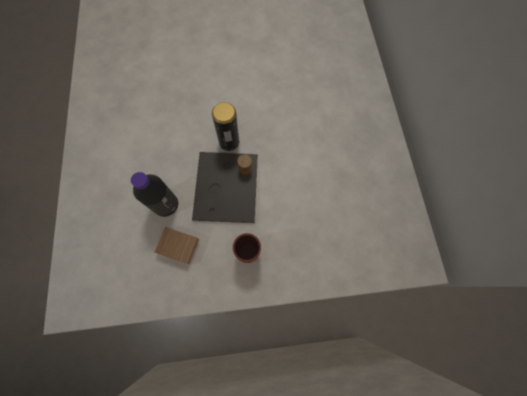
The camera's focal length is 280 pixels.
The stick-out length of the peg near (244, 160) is 4.3 centimeters.
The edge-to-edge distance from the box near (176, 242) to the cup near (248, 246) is 9.0 centimeters.
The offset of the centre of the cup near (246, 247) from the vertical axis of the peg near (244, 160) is 20.5 centimeters.
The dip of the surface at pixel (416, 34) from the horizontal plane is 90 degrees.
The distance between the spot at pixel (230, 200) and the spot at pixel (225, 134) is 15.6 centimeters.
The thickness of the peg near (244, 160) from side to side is 3.3 centimeters.
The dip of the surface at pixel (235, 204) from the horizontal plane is 0 degrees.
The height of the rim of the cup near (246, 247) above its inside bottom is 8.2 centimeters.
